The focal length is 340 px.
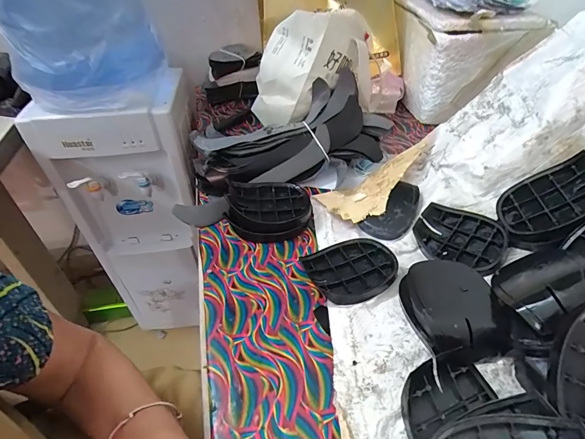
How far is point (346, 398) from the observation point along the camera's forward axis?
1.151ft

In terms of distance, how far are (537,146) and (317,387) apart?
1.452 feet

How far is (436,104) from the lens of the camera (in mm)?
770

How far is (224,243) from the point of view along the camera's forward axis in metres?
0.524

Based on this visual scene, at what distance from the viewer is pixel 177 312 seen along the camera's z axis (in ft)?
3.544

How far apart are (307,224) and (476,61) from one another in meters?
0.525

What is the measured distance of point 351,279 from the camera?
1.500 ft

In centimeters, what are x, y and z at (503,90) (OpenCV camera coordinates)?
(33.2, -20.3, 54.1)

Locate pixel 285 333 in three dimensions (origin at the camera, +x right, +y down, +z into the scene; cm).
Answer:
(-0.8, 13.7, 41.4)

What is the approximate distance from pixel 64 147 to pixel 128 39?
0.242 m

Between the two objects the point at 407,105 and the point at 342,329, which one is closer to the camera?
the point at 342,329

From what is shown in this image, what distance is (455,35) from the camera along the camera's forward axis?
2.290 ft

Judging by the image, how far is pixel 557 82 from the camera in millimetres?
479

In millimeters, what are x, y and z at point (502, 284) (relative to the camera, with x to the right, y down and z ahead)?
(254, 78, 416)

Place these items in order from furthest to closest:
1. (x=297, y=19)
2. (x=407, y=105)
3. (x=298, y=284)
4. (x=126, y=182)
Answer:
1. (x=407, y=105)
2. (x=126, y=182)
3. (x=297, y=19)
4. (x=298, y=284)

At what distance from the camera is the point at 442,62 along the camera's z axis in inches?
28.43

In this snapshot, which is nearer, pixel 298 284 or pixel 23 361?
pixel 23 361

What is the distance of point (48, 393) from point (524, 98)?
0.694 meters

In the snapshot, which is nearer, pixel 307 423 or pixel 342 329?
pixel 307 423

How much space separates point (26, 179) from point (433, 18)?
3.950ft

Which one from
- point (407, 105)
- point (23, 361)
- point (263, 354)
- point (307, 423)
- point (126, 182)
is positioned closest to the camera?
point (23, 361)

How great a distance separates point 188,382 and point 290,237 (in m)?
0.244

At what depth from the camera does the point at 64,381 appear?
325 mm
